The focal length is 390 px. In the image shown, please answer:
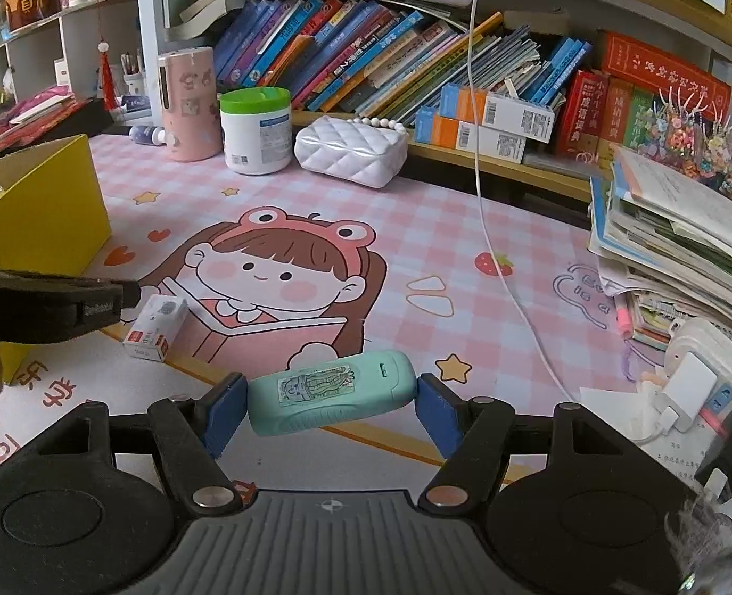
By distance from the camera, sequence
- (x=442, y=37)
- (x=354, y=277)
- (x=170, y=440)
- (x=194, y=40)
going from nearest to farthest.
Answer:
(x=170, y=440) < (x=354, y=277) < (x=442, y=37) < (x=194, y=40)

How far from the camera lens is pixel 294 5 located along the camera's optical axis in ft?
1.562

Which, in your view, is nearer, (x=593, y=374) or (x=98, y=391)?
(x=98, y=391)

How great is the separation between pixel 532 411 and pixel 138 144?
692 mm

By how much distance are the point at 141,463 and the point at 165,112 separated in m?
0.482

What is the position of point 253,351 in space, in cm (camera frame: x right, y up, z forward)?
(-7.8, -3.8, 26.9)

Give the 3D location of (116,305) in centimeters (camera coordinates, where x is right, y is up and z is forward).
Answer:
(-10.3, -0.4, 14.3)

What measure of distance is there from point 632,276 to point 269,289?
0.314 meters

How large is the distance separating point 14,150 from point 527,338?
34.67 inches

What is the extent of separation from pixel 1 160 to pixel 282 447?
1.445ft

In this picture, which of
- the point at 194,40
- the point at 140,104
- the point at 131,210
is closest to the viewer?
the point at 131,210

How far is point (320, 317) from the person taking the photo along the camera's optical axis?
300 mm

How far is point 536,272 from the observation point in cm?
36.4

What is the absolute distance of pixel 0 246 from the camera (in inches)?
7.82

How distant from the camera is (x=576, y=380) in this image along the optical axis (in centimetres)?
26.7

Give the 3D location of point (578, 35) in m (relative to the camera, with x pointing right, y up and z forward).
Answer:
(0.336, 0.390, 0.444)

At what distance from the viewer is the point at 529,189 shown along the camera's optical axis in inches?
19.23

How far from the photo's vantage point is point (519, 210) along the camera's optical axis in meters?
0.461

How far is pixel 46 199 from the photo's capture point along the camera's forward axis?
0.812 feet

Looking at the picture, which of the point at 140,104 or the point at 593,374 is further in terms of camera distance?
the point at 140,104

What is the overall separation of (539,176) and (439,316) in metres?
0.275

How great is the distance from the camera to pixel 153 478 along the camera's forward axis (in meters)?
0.171

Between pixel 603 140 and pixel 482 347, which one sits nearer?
pixel 482 347
